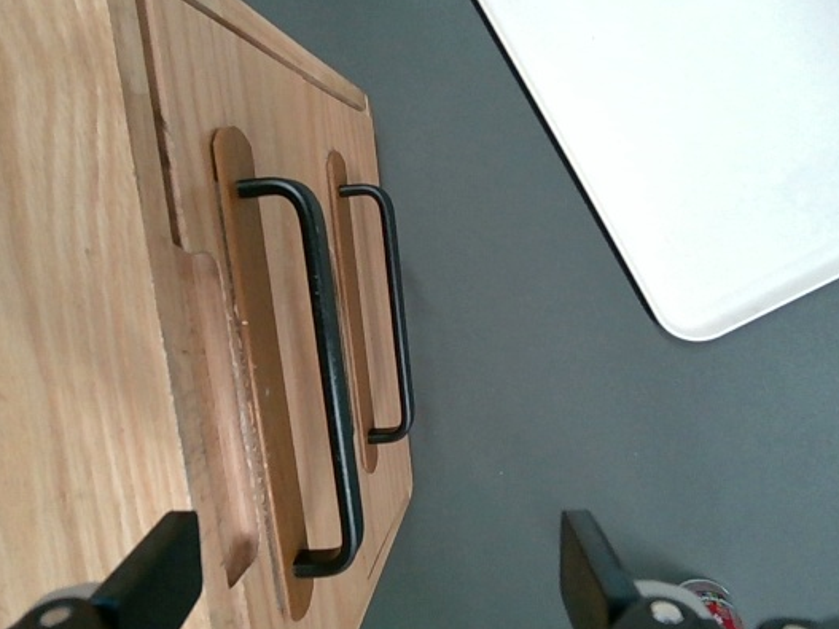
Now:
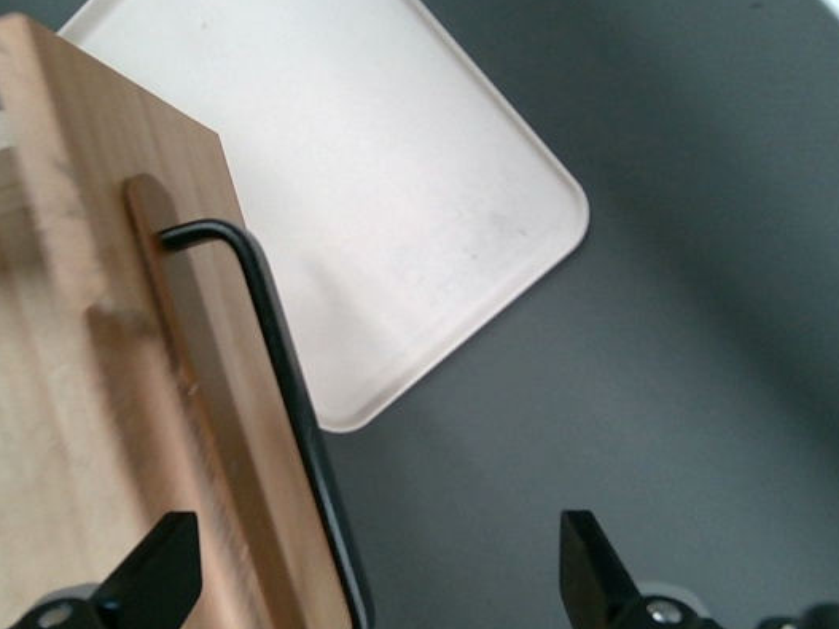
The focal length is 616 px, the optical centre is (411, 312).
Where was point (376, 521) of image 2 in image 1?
[694, 433]
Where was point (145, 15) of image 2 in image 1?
out of view
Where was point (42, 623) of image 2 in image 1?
on the gripper
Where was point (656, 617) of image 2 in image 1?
on the gripper
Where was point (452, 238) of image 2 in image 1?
out of view
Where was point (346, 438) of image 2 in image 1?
[686, 348]
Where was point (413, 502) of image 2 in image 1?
[737, 421]
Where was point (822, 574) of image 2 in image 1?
out of view
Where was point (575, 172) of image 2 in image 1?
out of view
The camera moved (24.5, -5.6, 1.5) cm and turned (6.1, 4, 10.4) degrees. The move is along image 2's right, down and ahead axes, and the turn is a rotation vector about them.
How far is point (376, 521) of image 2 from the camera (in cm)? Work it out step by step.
In image 1: (694, 433)
Lens distortion: small
Corrected for the turn = (694, 433) rotated by (-6.1, -4, -10.4) degrees = (672, 448)
Parallax in x = 672 − 376 = 296 px
Pixels from centre = 672 − 411 = 261 px
Depth = (focal length × move right − pixels from centre × move ahead) / parallax = (616 × 24.5 − 261 × 1.5) / 296 = (15092 − 391.5) / 296 = 14700.5 / 296 = 49.7 cm
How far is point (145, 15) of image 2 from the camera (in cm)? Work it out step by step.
In image 1: out of view, so can't triangulate
Depth by eye ≈ 47.1 cm
